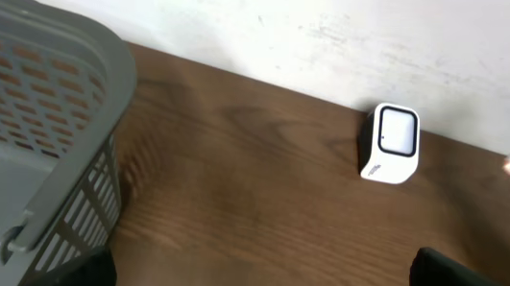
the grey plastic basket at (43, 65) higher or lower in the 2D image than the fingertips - higher
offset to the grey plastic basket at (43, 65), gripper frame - 213 mm left, 16 mm up and 240 mm forward
